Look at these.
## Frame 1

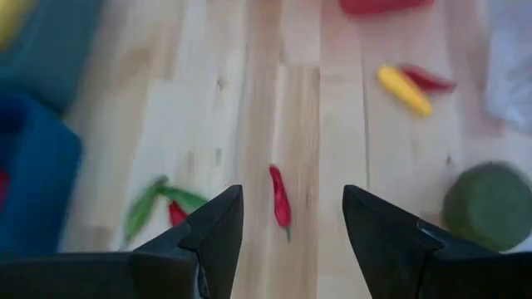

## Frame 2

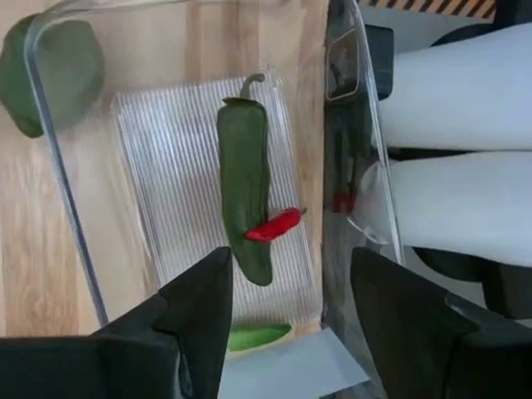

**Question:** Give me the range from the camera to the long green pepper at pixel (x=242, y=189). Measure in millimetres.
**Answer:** 241 millimeters.

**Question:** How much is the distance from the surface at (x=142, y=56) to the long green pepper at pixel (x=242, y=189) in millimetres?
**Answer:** 119 millimeters.

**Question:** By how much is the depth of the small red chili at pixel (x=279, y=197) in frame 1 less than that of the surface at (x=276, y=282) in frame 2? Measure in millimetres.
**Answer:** 56 millimeters.

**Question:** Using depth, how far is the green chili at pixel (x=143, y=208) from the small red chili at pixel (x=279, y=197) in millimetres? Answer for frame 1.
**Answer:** 119 millimeters.

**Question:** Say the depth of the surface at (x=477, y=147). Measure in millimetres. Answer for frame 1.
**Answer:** 254 millimeters.

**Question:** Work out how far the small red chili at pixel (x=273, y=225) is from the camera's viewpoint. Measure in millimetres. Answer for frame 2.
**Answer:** 248 millimeters.

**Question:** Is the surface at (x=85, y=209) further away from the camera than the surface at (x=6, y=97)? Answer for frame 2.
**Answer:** Yep.

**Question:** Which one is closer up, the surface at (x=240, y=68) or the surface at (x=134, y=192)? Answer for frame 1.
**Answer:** The surface at (x=134, y=192).

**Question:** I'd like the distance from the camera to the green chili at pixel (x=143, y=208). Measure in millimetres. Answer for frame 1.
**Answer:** 234 millimeters.

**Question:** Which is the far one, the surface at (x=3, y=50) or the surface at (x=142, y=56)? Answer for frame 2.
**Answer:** The surface at (x=142, y=56).

